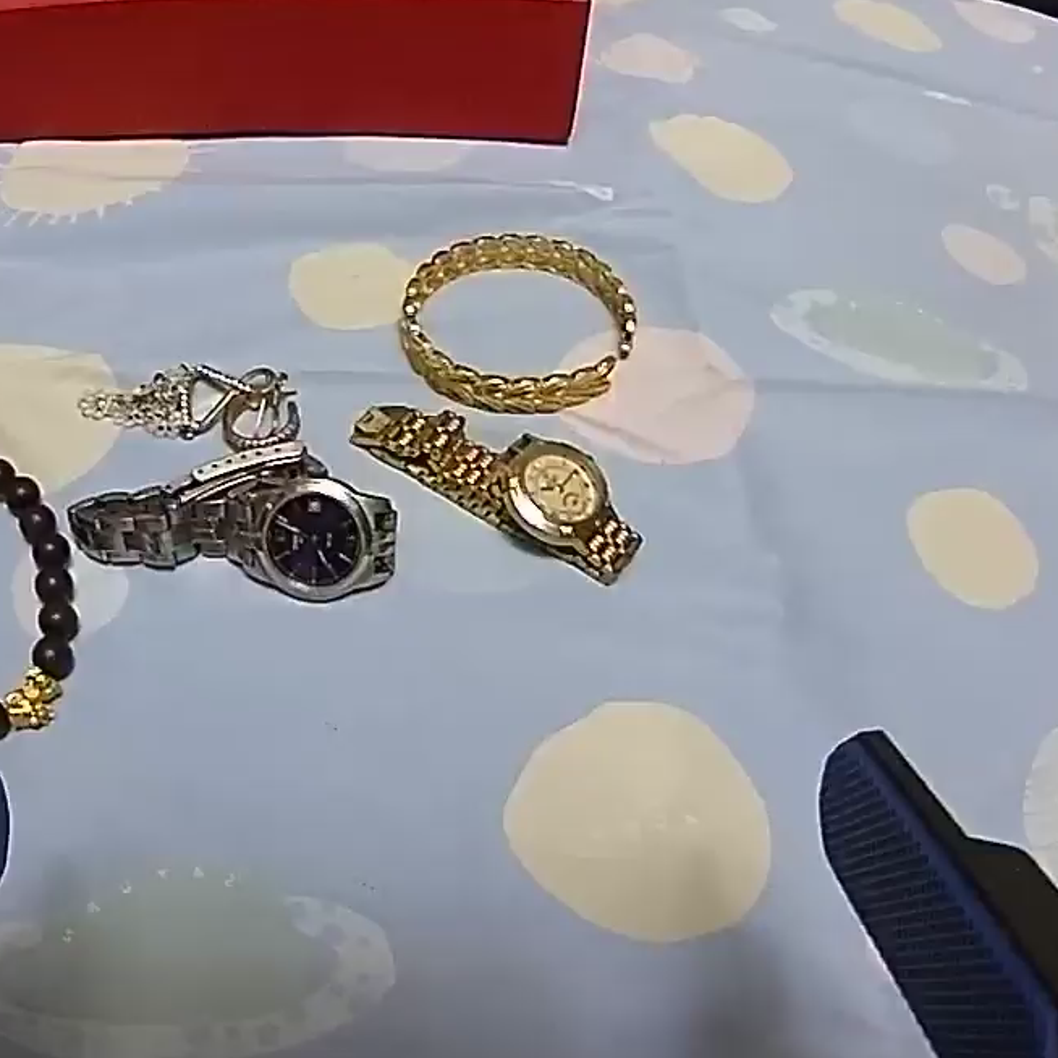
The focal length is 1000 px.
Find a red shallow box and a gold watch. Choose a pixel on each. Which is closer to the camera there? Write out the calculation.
Red shallow box: at (148, 28), depth ~ 26.8 cm
Gold watch: at (544, 489), depth ~ 20.0 cm
Depths: 20.0 < 26.8
Answer: gold watch
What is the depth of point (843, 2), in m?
0.392
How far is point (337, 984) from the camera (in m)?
0.142
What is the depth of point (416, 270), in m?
0.255
